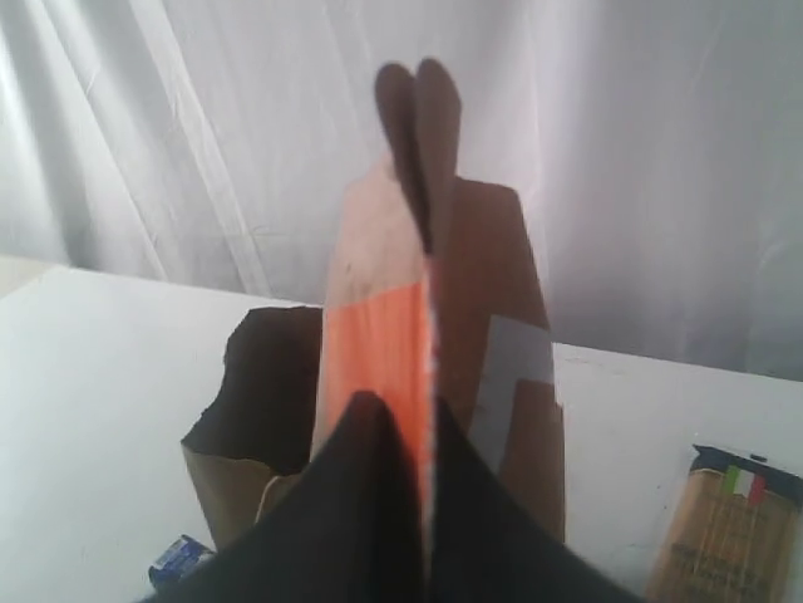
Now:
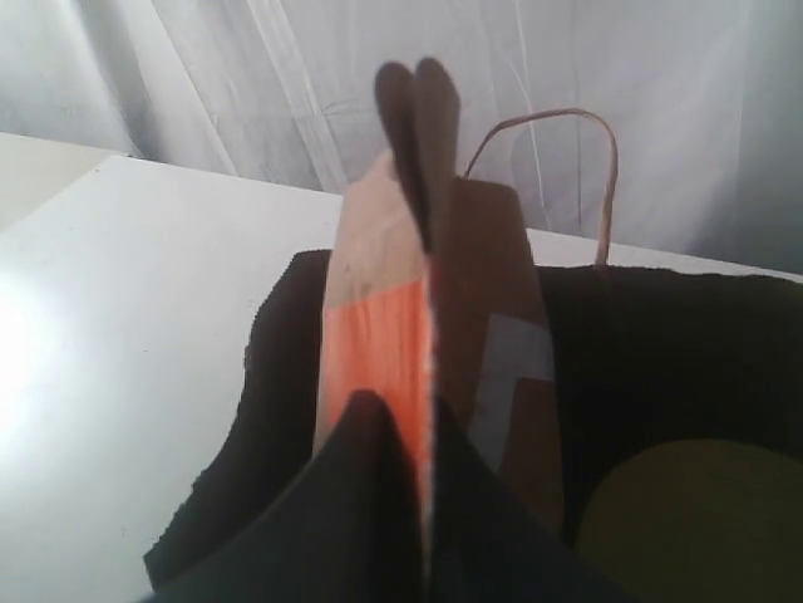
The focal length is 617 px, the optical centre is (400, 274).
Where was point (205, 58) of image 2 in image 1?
[150, 189]
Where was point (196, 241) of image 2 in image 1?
[138, 336]
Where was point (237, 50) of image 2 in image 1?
[179, 184]
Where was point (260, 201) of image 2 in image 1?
[194, 303]
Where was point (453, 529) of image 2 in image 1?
on the gripper
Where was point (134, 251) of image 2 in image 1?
[81, 346]
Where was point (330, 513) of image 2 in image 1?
on the gripper
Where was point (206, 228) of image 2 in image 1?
[147, 325]
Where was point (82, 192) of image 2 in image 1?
[26, 299]
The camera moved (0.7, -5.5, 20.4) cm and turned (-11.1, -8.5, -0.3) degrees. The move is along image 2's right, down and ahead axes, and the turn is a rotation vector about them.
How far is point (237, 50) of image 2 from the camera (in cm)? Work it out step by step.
In image 1: (179, 184)
Lens distortion: small
With the camera's turn undone = (179, 184) rotated by (11.1, 8.5, 0.3) degrees = (271, 62)
Parallax in x = 271 - 237 = 34 px
Pixels from centre = 271 - 400 = -129 px
Depth = (focal length * move right - pixels from centre * move ahead) / parallax = (617 * 0.7 - (-129) * 20.4) / 34 = (431.9 - (-2631.6)) / 34 = 3063.5 / 34 = 90.1 cm
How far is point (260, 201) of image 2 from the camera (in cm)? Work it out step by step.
In image 1: (194, 303)
Lens distortion: small
With the camera's turn undone = (194, 303) rotated by (11.1, 8.5, 0.3) degrees = (291, 183)
Parallax in x = 291 - 260 = 31 px
Pixels from centre = 291 - 400 = -109 px
Depth = (focal length * move right - pixels from centre * move ahead) / parallax = (617 * 0.7 - (-109) * 20.4) / 31 = (431.9 - (-2223.6)) / 31 = 2655.5 / 31 = 85.7 cm
